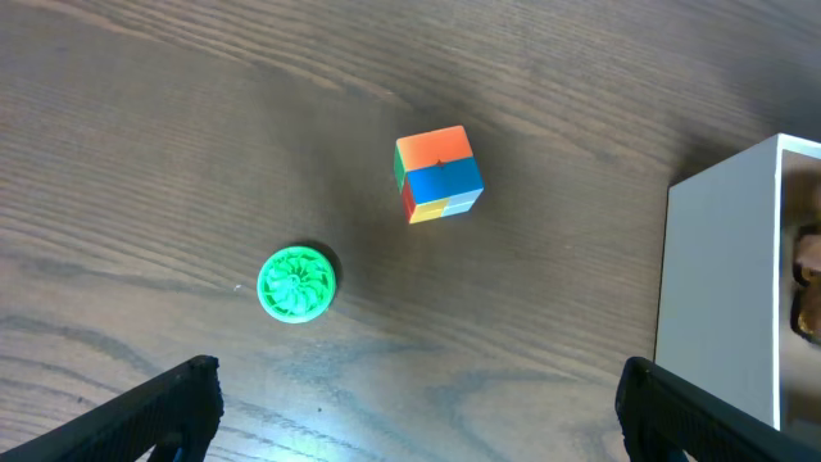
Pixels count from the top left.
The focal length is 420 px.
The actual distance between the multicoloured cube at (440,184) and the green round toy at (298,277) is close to 11.4 centimeters.
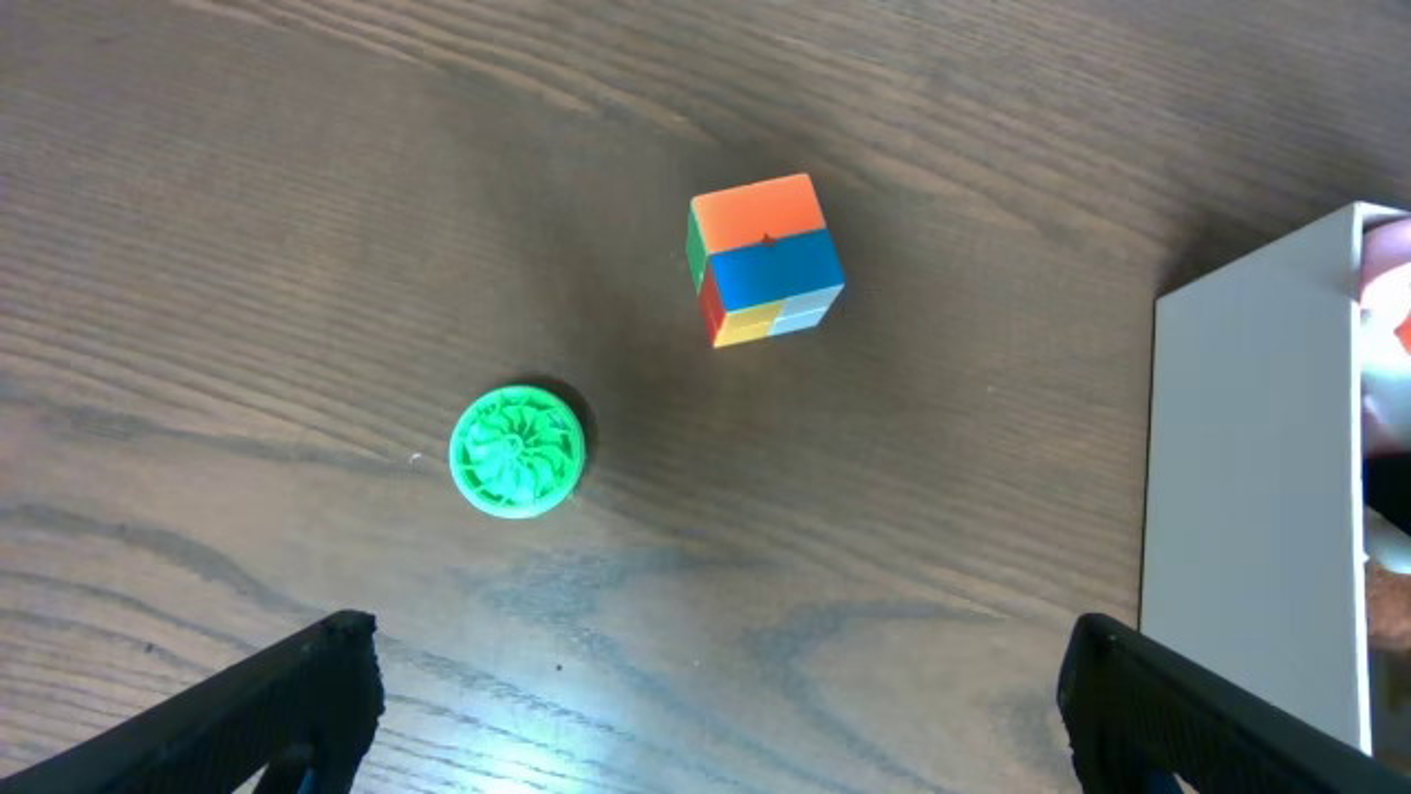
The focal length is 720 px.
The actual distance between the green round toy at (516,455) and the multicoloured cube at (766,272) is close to 11.8 centimeters.
